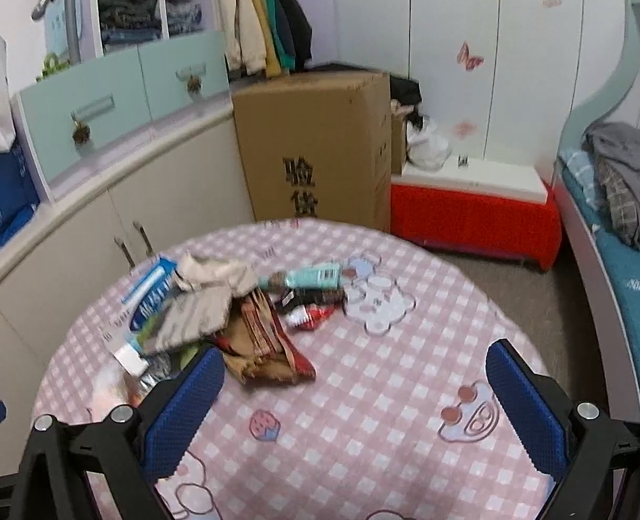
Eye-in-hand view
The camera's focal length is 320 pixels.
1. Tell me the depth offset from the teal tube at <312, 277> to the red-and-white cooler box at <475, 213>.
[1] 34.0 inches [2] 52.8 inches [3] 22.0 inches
1
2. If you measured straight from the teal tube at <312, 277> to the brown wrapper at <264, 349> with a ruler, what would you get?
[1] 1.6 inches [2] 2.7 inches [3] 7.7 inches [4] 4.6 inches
4
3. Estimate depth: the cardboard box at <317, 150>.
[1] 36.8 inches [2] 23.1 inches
1
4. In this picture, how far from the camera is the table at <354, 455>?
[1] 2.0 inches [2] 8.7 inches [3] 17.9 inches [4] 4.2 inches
2
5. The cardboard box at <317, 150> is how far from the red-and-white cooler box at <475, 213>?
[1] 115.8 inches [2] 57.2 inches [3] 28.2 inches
3
